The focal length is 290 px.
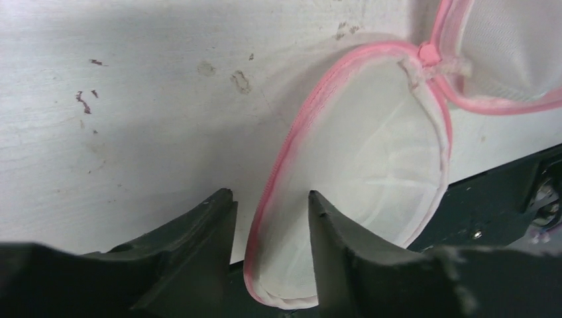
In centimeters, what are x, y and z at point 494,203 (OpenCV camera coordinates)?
(22.9, 4.4, 30.2)

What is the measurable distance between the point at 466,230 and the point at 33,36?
1.193 feet

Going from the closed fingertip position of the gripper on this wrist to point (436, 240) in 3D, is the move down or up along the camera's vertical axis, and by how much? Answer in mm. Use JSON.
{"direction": "down", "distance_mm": 59}

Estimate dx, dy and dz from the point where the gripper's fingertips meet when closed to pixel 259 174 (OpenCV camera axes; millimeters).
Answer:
(-6, -10, 7)

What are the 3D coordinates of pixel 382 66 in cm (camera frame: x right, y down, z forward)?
(5.3, -4.9, 14.7)

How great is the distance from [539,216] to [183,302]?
0.484m

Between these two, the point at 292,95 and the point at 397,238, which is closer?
the point at 292,95

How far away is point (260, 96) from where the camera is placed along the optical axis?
0.137 m

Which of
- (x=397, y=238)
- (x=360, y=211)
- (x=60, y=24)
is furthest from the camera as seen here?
(x=397, y=238)

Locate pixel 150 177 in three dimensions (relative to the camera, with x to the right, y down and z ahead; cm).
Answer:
(-5.9, 0.7, 13.1)

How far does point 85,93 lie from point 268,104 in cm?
7.6

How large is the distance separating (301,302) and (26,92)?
17.5 cm

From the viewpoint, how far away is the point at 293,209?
160 millimetres

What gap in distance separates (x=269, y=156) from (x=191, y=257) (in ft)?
0.288

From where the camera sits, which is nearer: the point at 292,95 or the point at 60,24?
the point at 60,24

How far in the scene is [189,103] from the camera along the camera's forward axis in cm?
12.4

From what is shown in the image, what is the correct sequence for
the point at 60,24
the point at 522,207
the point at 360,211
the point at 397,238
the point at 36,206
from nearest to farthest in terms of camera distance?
the point at 60,24 < the point at 36,206 < the point at 360,211 < the point at 397,238 < the point at 522,207

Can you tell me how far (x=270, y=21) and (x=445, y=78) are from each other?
0.104 meters

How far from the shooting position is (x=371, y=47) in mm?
146

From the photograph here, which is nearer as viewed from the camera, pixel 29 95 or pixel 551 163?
pixel 29 95

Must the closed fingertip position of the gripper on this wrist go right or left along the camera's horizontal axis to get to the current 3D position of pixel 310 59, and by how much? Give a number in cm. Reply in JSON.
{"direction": "right", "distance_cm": 2.0}

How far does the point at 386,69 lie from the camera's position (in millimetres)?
149

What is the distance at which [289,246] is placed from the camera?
168 millimetres

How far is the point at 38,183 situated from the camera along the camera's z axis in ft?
0.367

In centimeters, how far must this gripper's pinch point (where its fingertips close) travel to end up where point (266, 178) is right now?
1.3

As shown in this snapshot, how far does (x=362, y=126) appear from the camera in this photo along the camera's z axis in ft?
0.526

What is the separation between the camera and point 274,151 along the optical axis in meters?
0.154
